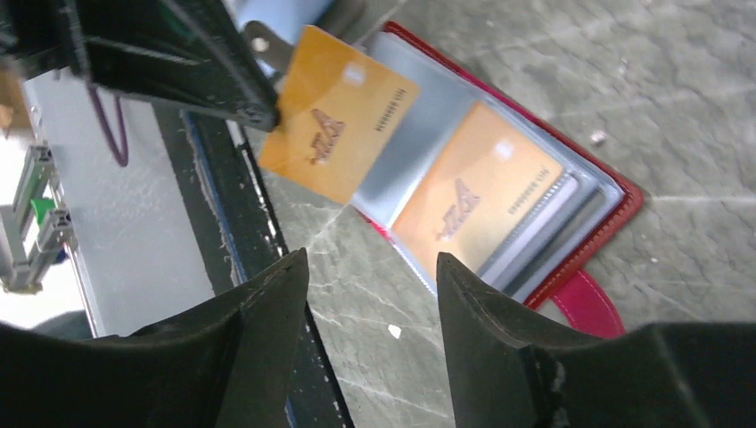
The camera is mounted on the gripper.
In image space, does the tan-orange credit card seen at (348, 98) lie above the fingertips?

yes

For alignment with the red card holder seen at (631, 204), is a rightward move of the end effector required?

yes

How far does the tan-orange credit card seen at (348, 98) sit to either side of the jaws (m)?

0.011 m left

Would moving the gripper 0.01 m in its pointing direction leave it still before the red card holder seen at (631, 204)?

yes

